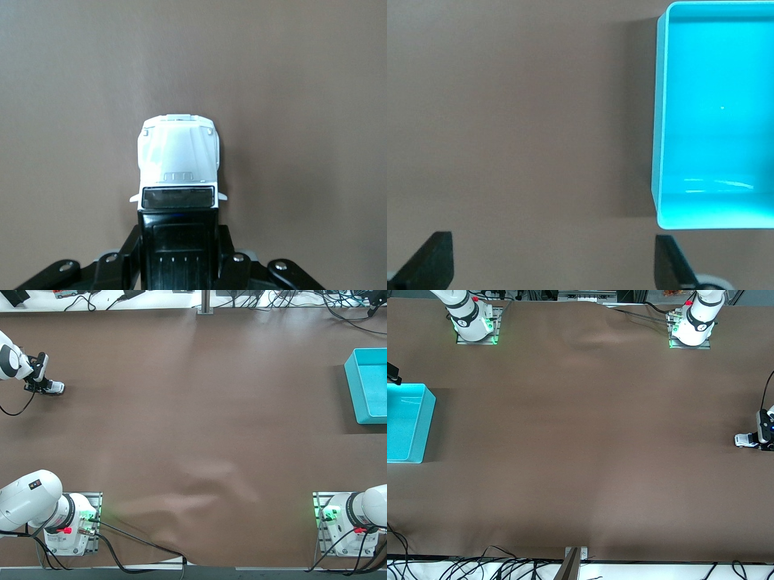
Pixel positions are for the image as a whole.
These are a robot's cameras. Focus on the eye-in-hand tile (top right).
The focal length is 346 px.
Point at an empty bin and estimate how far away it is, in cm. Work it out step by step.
Location: (755, 4)
Edges: (748, 229), (755, 2)
Span in the image = sqrt((755 - 748)**2 + (229 - 2)**2) = 227 px
Actual span ~ 32.3 cm
Depth = focal length * actual span / span in the image = 346 * 32.3 / 227 = 49.2 cm
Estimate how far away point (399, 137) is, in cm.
58.5
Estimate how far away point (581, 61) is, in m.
0.555
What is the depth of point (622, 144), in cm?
58.3
